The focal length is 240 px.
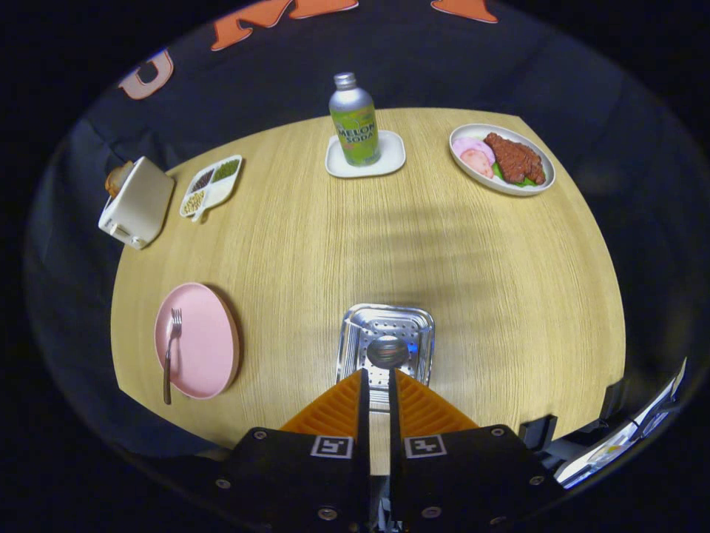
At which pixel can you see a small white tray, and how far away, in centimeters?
[391, 154], 38.0 centimeters

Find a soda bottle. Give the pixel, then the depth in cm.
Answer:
(355, 126), 28.6 cm

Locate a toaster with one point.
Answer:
(134, 200)

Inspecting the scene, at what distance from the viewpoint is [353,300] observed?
0.30m

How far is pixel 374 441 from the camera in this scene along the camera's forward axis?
223 millimetres

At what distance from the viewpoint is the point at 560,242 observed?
0.26 m

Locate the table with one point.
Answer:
(490, 283)

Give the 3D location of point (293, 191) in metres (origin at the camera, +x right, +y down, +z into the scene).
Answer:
(-0.108, -0.150, 0.397)

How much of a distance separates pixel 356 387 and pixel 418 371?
0.492 ft

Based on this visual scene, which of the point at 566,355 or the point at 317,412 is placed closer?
the point at 317,412

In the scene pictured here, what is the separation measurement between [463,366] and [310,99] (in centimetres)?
75.7

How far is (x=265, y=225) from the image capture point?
1.241 feet

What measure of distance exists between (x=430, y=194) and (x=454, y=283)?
160 millimetres

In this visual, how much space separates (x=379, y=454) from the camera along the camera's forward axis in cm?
21.4

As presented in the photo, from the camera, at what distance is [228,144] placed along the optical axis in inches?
21.51

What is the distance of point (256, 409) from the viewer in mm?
268

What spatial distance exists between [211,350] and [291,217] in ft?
0.89

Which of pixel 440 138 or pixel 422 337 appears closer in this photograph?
pixel 422 337

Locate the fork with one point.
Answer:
(169, 354)

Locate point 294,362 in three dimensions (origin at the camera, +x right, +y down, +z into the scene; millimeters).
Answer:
(-80, 140, 283)

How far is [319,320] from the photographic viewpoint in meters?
0.30

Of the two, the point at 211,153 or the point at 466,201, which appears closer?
the point at 466,201

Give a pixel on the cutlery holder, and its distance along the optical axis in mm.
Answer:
(389,327), 260 mm
